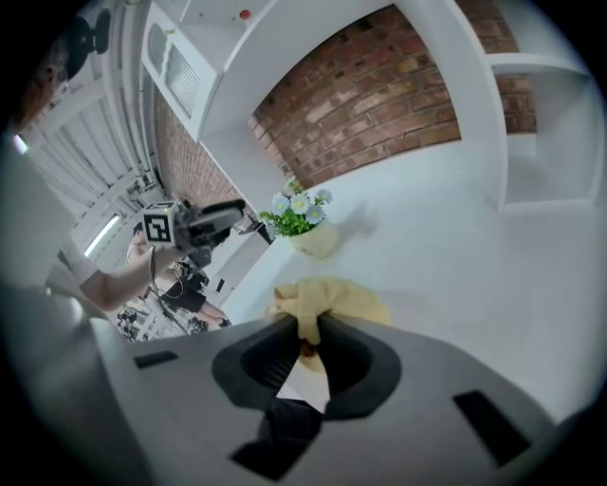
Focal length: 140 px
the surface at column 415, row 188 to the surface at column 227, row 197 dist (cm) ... 146.1
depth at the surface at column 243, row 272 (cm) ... 106.7
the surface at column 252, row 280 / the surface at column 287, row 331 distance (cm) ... 43.6
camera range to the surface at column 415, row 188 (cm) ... 32.9
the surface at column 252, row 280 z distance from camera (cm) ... 47.7
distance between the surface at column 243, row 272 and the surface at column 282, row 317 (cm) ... 110.6
